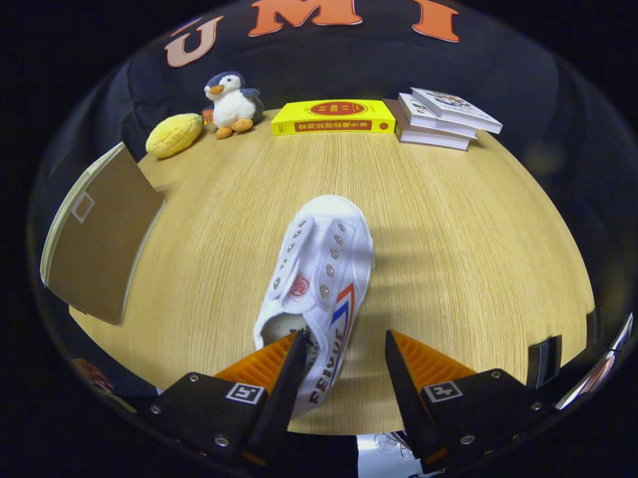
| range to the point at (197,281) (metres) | 0.241 |
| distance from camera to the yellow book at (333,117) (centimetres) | 38.8 |
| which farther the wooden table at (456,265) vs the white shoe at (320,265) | wooden table |
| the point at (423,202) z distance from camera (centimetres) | 26.9 |
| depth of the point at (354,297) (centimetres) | 16.8 |
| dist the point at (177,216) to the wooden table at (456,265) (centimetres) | 42.2 |
